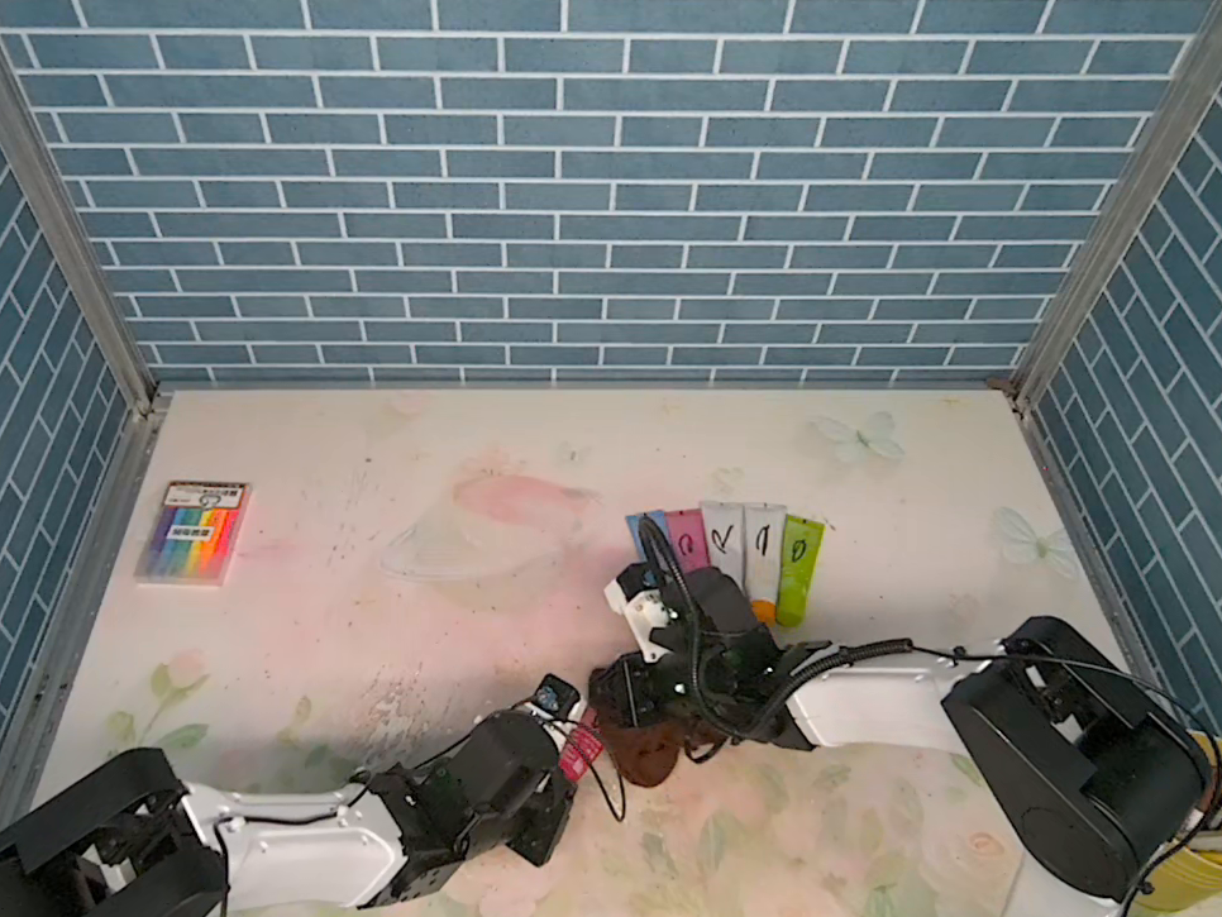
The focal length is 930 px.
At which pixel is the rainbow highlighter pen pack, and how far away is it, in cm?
(195, 529), 106.9 cm
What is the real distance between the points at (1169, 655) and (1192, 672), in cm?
2.9
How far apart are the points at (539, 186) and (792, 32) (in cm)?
30.1
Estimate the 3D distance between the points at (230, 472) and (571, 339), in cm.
45.9
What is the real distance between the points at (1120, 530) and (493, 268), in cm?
80.4
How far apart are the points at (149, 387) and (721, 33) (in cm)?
84.3
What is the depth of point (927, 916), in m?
0.826
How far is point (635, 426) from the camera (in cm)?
120.1
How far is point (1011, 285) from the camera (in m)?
1.150
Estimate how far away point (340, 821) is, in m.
0.585
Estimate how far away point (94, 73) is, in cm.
94.0
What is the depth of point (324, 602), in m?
1.040
